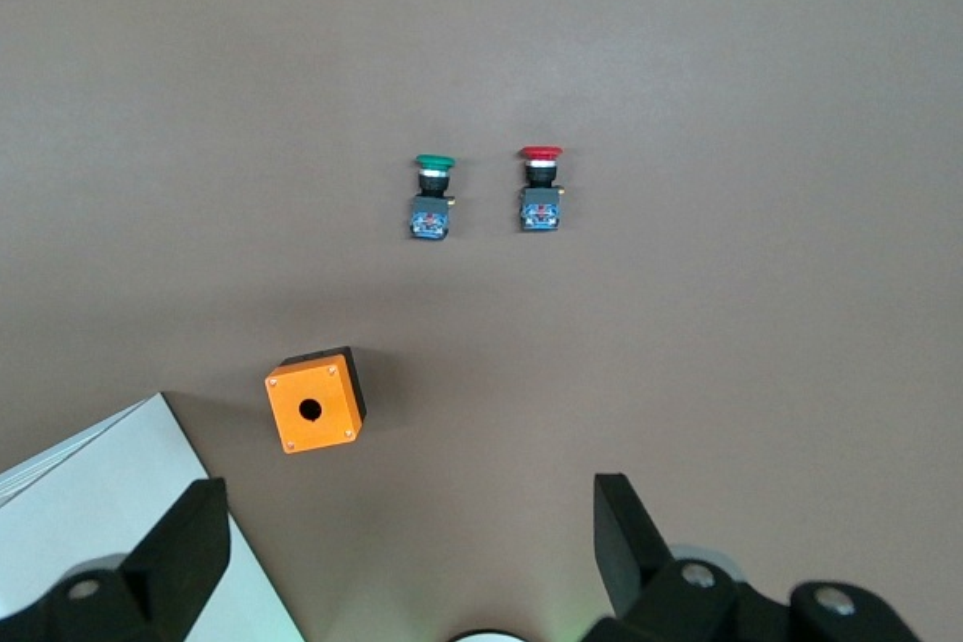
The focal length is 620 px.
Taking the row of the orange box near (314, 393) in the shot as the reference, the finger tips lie below it.
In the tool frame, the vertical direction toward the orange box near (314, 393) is down.
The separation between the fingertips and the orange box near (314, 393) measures 44.5 centimetres.
